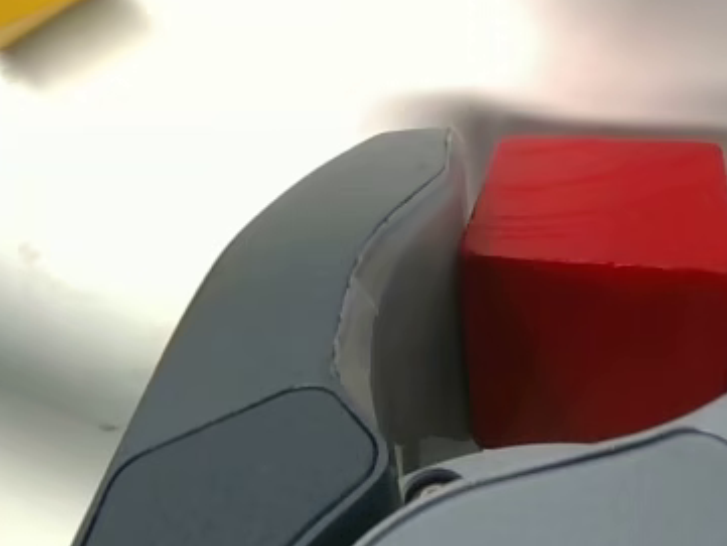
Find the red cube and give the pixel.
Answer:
[601, 289]

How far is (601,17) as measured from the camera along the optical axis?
14.1 cm

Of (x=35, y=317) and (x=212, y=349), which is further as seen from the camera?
(x=35, y=317)

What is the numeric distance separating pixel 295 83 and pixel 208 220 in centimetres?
4.7

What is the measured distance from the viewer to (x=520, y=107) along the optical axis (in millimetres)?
157

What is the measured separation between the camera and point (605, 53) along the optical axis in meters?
0.14

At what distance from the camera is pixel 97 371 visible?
24.6cm

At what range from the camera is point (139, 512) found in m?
0.07

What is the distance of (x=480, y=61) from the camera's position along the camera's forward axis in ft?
0.50

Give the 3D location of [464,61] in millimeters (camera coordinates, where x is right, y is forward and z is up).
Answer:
(20, 155, 43)

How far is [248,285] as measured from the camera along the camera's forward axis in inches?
3.64

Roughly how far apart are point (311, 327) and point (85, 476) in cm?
22.4

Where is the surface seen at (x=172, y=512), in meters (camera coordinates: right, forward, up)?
(-0.016, 0.070, -0.020)

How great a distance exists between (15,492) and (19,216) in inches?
5.01

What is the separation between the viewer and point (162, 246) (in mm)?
209

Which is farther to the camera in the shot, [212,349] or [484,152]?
[484,152]

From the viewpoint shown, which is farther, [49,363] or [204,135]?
[49,363]

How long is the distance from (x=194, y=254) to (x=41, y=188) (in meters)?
0.04
